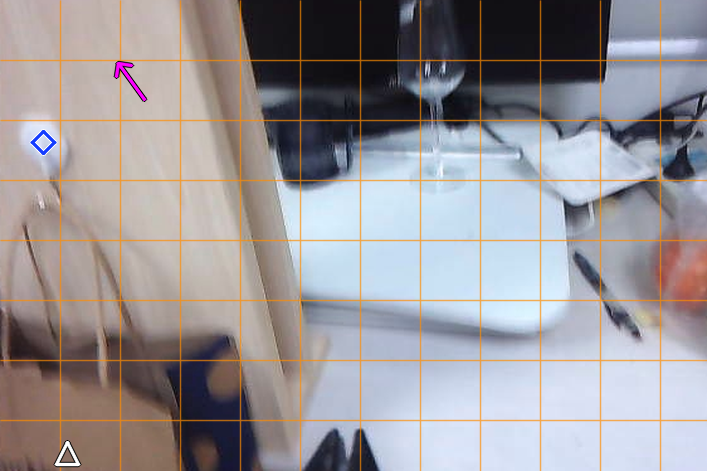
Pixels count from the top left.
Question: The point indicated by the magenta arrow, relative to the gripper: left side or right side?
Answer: Left

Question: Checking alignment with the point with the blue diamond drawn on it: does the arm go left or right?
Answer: Left

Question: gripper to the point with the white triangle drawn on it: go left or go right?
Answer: Left

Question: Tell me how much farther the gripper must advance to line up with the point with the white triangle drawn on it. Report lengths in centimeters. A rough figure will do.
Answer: 16 centimetres

